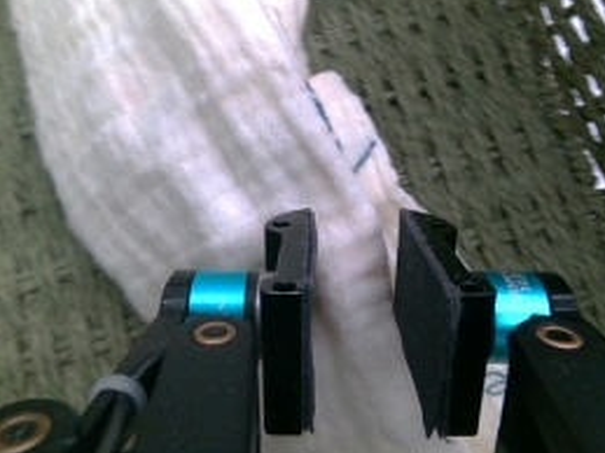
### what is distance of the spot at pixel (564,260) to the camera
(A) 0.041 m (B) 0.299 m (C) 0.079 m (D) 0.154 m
(D) 0.154 m

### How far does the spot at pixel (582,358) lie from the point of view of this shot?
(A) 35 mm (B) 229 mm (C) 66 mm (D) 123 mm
(C) 66 mm

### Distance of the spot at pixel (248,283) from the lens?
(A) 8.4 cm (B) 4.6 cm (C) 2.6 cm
(A) 8.4 cm

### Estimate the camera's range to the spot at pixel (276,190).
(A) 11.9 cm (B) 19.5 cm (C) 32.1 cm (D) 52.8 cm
(A) 11.9 cm

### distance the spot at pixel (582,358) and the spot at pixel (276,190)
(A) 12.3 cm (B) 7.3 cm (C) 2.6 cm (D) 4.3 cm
(B) 7.3 cm

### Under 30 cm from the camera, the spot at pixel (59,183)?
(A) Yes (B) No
(A) Yes

